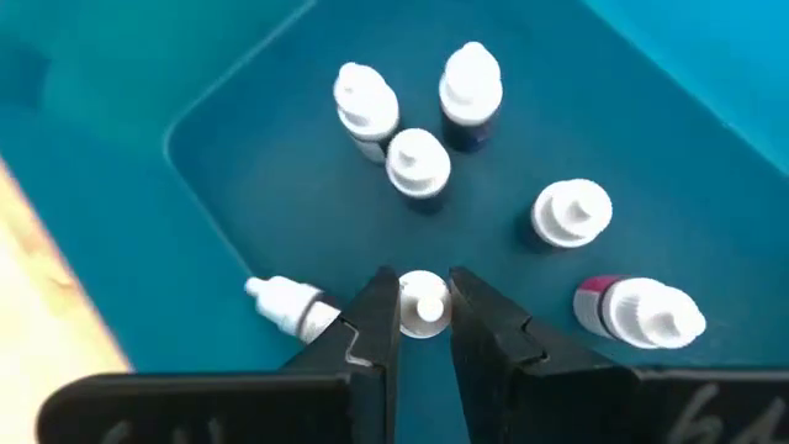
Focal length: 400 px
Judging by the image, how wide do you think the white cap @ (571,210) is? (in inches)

0.8

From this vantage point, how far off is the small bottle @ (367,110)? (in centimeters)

11.4

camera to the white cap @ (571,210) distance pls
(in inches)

4.0

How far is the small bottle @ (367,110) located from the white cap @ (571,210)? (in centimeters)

6.1

